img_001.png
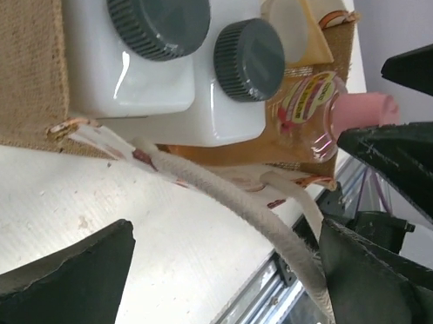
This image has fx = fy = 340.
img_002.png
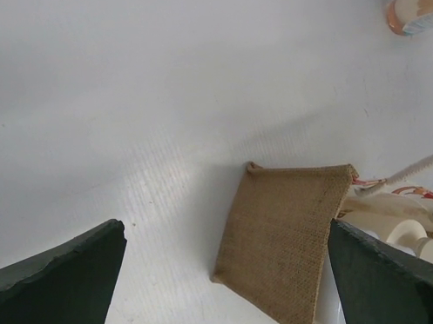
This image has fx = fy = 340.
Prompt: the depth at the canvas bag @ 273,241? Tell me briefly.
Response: Around 30 cm.

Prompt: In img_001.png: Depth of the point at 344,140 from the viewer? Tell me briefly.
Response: The point at 344,140 sits about 19 cm away.

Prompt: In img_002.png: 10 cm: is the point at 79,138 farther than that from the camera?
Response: Yes

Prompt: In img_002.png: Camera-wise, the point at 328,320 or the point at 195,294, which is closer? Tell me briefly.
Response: The point at 328,320 is nearer the lens.

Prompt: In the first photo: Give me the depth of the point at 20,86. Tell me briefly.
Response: Maybe 16 cm.

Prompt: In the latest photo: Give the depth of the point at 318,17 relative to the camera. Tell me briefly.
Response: I'd estimate 43 cm.

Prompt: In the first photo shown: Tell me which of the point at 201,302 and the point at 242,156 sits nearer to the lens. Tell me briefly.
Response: The point at 242,156, I think.

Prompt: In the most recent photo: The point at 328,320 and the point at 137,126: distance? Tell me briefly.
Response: approx 24 cm

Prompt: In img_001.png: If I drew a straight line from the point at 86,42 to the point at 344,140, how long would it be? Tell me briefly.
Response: It's about 14 cm.

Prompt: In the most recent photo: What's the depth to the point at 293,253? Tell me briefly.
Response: The depth is 27 cm.

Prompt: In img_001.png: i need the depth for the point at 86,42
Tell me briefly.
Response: I'd estimate 12 cm.

